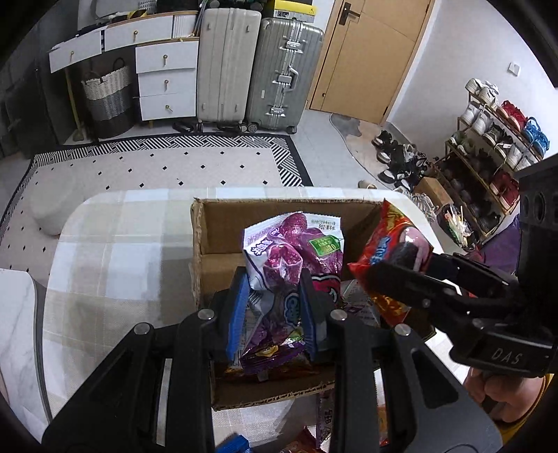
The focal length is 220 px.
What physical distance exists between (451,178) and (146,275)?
194.7 cm

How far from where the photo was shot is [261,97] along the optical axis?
1.158 meters

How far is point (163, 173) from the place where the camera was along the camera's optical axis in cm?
98.3

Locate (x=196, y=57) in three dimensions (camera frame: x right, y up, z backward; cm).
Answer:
(-41.7, 89.4, -88.5)

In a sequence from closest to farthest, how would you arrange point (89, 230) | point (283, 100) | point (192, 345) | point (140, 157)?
1. point (192, 345)
2. point (89, 230)
3. point (140, 157)
4. point (283, 100)

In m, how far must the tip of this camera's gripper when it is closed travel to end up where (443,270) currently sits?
0.141

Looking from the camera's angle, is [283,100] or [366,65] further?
[366,65]

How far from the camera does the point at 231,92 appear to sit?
110.5 cm

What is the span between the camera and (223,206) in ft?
0.643

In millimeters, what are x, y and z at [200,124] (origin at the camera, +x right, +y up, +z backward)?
(-460, 608, -1226)

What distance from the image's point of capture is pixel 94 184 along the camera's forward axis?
858mm

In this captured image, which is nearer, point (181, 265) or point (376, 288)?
point (376, 288)

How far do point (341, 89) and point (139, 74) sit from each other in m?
1.709

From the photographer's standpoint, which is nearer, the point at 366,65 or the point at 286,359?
the point at 286,359

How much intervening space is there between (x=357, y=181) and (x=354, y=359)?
132.4 centimetres

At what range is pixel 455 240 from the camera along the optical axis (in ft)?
2.423

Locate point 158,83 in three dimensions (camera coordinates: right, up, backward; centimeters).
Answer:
(-67.4, 80.9, -95.3)

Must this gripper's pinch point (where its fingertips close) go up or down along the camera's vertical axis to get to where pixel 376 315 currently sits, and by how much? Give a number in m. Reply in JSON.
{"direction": "down", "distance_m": 0.046}

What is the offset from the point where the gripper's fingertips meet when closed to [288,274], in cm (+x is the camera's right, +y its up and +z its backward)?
(0.9, 0.4, 0.8)

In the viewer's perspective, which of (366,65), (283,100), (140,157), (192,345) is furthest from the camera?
(366,65)

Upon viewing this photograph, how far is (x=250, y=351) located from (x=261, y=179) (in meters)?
0.984

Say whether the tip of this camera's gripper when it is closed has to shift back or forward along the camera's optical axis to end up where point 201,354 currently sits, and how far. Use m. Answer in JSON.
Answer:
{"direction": "back", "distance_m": 0.072}

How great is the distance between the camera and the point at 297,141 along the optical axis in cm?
137.0

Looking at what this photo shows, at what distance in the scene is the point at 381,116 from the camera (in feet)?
6.662

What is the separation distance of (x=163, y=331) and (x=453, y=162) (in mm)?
2021

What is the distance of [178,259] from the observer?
266 mm

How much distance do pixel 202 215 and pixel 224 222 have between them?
0.026 metres
